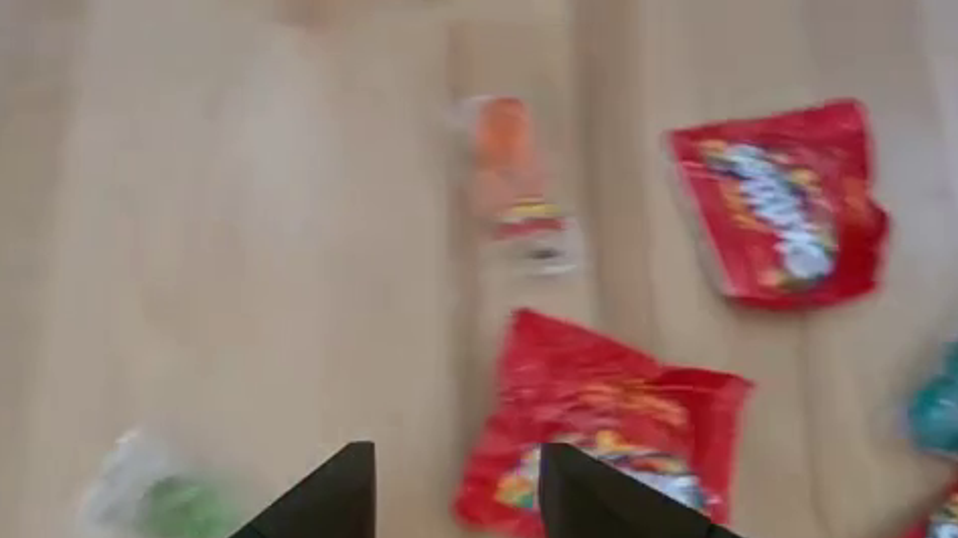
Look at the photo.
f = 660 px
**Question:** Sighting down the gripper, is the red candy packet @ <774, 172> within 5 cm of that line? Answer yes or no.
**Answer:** no

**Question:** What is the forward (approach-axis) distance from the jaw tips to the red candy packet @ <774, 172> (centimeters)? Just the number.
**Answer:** 14.0

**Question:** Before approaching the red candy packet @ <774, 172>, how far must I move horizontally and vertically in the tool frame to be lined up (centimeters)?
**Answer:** right: 11.7, up: 3.9

